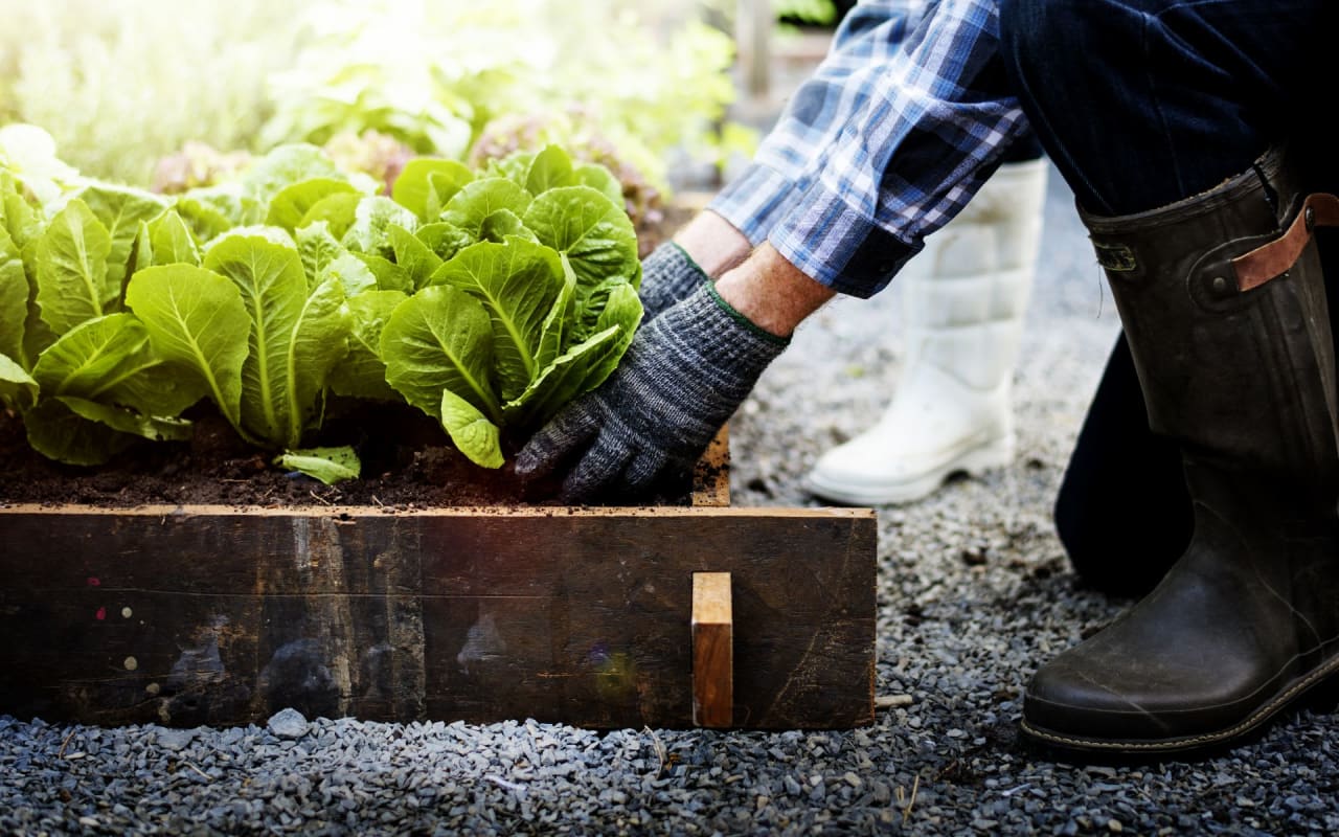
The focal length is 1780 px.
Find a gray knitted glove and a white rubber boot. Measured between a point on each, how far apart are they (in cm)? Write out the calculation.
Gray knitted glove: at (655, 403), depth ~ 126.5 cm
White rubber boot: at (951, 353), depth ~ 188.5 cm
Gap in the image plane ~ 31.4 cm
Depth gap = 188.5 - 126.5 = 62.0 cm
Straight-line distance = sqrt(gap in the image plane**2 + depth gap**2) = sqrt(31.4**2 + 62.0**2) = 69.5 cm
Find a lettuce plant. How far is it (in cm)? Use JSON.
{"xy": [512, 296], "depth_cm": 127.1}
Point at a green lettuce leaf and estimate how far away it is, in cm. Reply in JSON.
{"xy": [281, 336], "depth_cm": 130.9}
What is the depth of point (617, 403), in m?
1.279
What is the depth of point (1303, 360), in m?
1.222
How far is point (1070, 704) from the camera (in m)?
1.237
